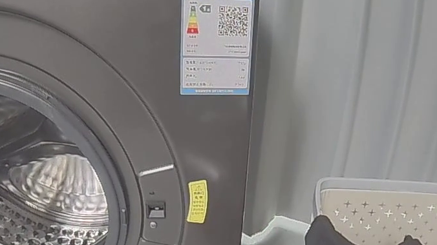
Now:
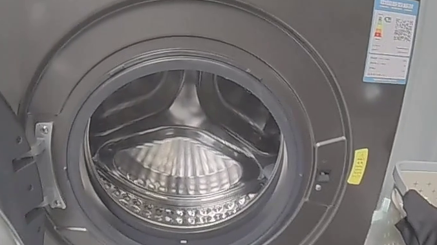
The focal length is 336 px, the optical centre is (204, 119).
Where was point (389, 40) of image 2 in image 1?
[212, 36]
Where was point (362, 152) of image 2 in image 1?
[199, 184]
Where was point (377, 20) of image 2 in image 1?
[189, 11]
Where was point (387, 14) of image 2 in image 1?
[204, 1]
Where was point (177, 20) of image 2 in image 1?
out of view
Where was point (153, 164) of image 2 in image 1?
[42, 182]
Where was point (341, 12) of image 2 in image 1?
[136, 6]
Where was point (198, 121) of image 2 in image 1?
hidden
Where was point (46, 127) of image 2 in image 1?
out of view
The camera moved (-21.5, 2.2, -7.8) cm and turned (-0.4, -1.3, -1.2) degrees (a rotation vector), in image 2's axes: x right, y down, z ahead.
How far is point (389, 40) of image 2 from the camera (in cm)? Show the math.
Match in image 1: (212, 36)
Lens distortion: too large to triangulate
Depth by eye ~ 38.4 cm
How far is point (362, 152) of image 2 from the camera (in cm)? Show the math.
Match in image 1: (199, 184)
Lens distortion: too large to triangulate
Depth by eye ~ 43.6 cm
